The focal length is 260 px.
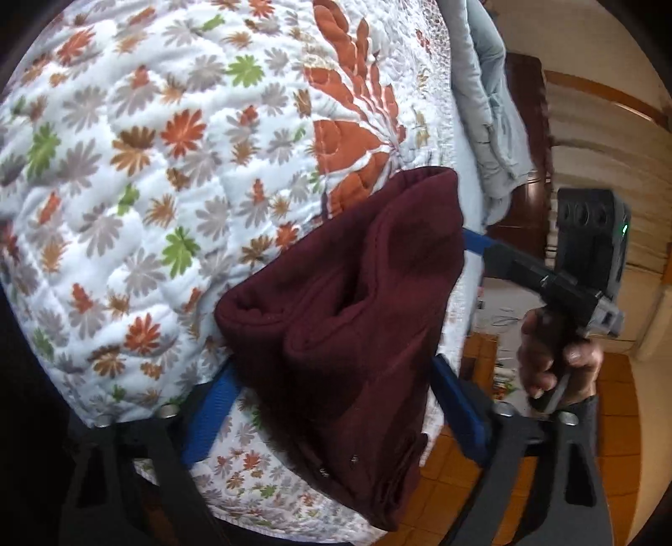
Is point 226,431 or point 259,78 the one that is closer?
point 259,78

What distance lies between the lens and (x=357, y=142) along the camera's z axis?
4.43 inches

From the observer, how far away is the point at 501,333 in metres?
2.103

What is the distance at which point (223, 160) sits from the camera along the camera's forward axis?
0.064m

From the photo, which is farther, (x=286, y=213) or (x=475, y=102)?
(x=475, y=102)

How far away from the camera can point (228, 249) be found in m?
0.077

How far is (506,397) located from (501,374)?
1.692ft

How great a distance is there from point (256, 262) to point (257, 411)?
71 mm

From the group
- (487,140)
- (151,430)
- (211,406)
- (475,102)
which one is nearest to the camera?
(151,430)

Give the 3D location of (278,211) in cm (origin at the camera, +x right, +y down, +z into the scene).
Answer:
(-2.0, -2.6, 8.7)

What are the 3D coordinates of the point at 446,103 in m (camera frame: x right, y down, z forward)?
(0.251, -0.403, 0.428)

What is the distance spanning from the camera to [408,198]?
4.54 inches

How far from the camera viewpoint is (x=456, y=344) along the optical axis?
0.703 m

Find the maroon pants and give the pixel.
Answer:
[357,251]

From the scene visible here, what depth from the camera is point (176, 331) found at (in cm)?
6.7

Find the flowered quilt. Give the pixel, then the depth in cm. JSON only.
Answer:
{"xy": [147, 167], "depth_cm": 4.8}

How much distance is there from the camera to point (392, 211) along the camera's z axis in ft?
0.354

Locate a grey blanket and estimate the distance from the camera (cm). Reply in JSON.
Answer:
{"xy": [491, 105], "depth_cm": 60.5}

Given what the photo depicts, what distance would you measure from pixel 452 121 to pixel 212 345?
676mm
